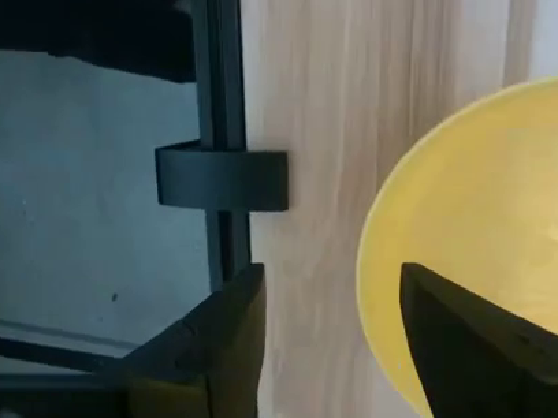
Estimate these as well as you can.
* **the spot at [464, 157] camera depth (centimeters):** 15
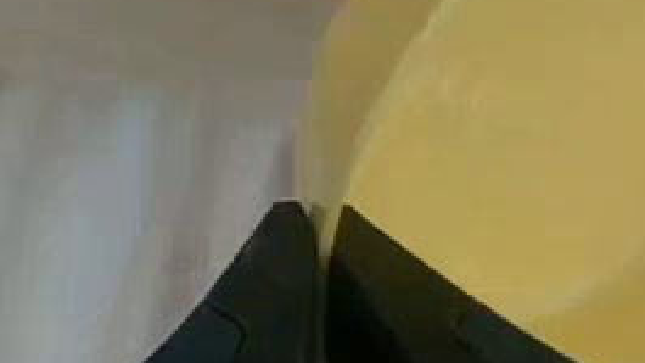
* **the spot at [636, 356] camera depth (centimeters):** 16
